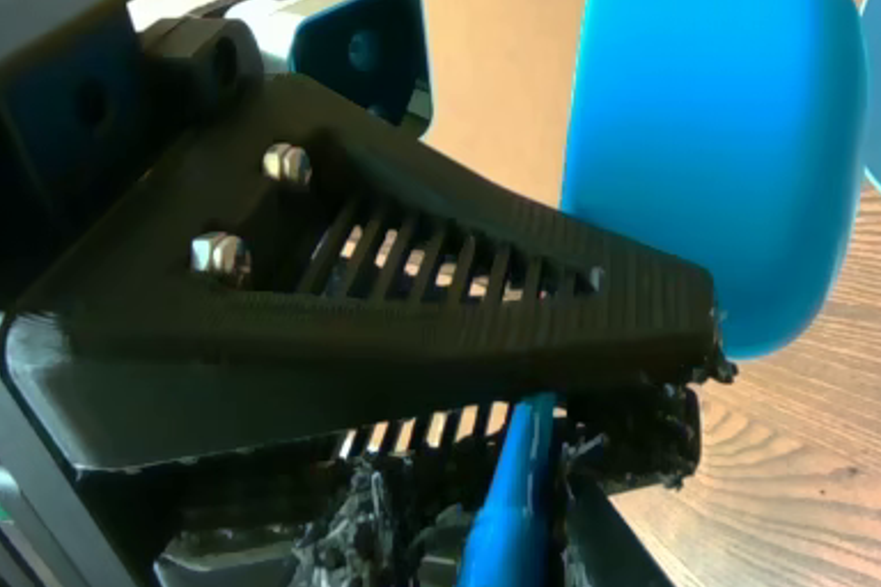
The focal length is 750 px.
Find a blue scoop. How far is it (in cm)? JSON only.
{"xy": [719, 69], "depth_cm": 10.8}
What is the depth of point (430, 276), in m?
0.09
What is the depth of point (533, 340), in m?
0.09
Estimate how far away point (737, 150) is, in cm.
10.5
